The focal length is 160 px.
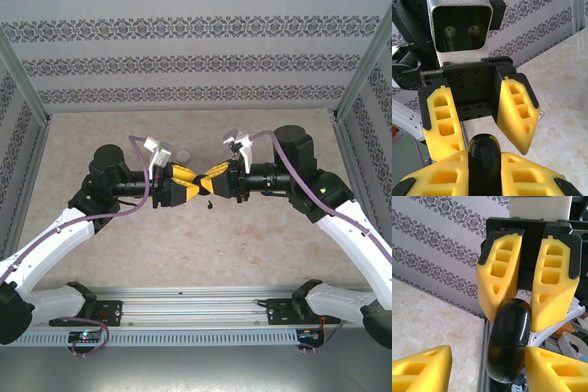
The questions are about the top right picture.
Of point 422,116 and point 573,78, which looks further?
point 573,78

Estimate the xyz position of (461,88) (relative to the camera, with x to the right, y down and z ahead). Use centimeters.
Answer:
(-2.9, -1.0, 16.1)

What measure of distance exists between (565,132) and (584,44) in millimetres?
433

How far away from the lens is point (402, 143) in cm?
72.8

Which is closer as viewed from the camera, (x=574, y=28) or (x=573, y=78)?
(x=573, y=78)

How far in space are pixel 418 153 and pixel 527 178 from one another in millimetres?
679

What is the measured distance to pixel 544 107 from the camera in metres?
0.551

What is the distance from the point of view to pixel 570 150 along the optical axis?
1.401 ft

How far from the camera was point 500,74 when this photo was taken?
5.93 inches

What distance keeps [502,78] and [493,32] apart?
621mm

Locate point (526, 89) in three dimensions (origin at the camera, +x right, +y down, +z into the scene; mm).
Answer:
(33, -8, 144)

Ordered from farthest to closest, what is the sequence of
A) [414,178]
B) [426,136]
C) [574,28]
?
1. [574,28]
2. [426,136]
3. [414,178]

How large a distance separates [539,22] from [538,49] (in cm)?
12.9

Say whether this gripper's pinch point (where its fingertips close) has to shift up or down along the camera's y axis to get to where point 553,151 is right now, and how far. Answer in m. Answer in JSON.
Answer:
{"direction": "down", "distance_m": 0.110}

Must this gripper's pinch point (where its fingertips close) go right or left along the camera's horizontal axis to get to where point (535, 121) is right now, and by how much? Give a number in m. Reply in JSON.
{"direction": "right", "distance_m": 0.038}

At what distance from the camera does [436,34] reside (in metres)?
0.114

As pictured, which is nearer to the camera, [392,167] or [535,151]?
[535,151]

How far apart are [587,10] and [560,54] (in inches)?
9.79

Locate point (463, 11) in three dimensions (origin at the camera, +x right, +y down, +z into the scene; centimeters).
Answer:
(-1.8, -5.7, 10.4)

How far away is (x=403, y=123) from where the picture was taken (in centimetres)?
43.2

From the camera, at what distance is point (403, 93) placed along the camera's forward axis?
2.391ft

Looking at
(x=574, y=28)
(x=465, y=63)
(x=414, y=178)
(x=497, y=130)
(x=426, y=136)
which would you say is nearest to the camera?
(x=414, y=178)

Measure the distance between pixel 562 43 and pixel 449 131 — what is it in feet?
2.589

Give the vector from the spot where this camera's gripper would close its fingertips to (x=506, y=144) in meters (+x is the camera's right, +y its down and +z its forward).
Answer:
(0.055, 0.113, 0.420)

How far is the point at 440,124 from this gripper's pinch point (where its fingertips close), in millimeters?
41

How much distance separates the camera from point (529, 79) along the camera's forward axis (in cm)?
67.8

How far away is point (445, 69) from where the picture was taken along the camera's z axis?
0.145m
